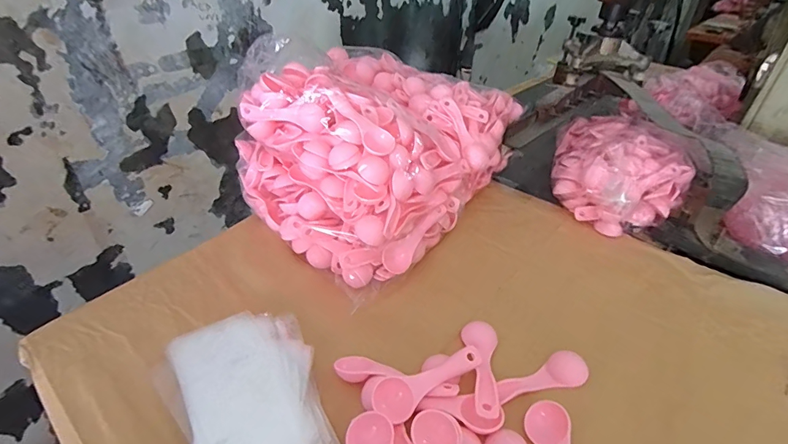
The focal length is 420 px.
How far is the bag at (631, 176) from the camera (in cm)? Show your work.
Edges: (550, 174), (695, 174)
Real size across the view ≈ 22.4 cm
Size in pixels = 695 - 550 = 145 px
Distance = focal length · real size / size in pixels = 420 · 22.4 / 145 = 64.9 cm
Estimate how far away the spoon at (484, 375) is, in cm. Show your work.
Edges: (475, 321), (495, 418)
Real size across the view ≈ 9.2 cm
Size in pixels = √((495 - 475)² + (418 - 321)²) = 99 px
Distance = focal length · real size / size in pixels = 420 · 9.2 / 99 = 39.0 cm
